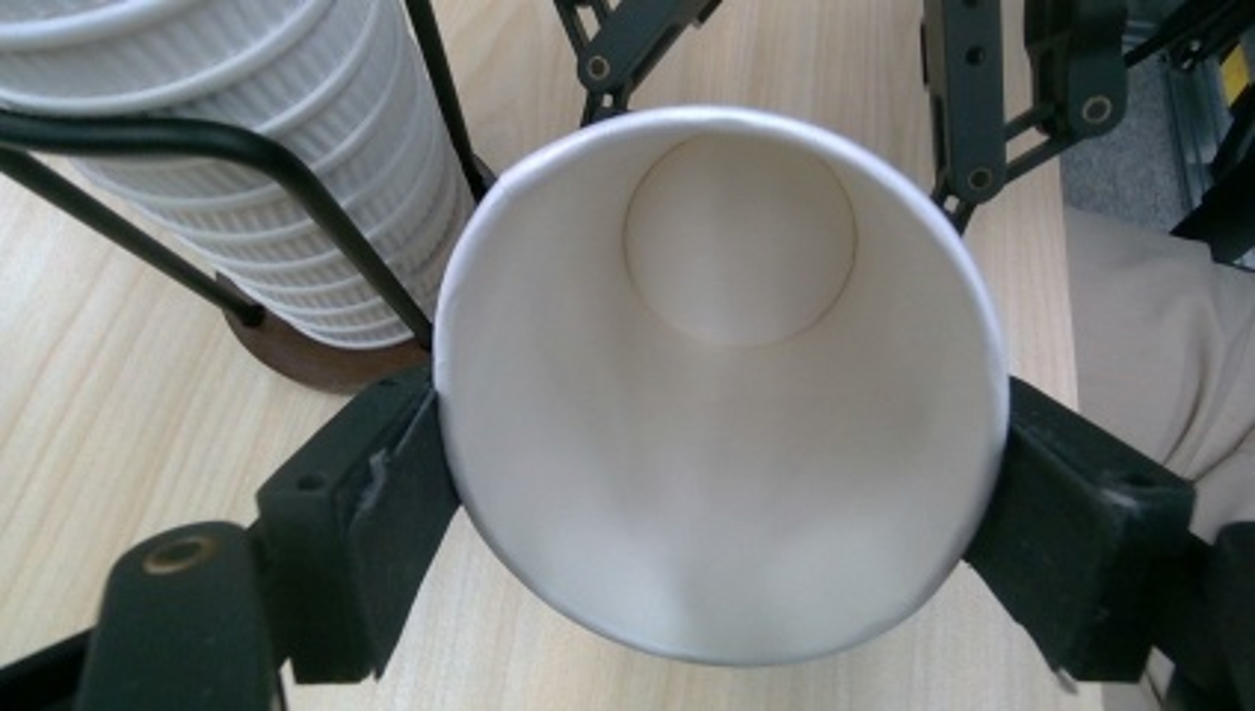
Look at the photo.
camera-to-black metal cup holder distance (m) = 0.106
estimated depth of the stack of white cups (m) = 0.127
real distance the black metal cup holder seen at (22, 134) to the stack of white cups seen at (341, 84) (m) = 0.051
